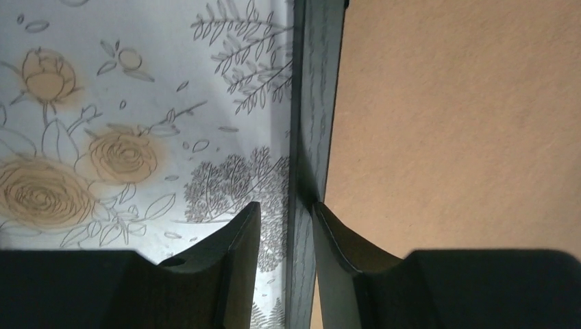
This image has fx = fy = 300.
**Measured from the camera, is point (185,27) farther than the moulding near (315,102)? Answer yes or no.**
No

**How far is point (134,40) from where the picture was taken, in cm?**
10.7 cm

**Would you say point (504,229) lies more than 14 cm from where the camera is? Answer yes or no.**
Yes

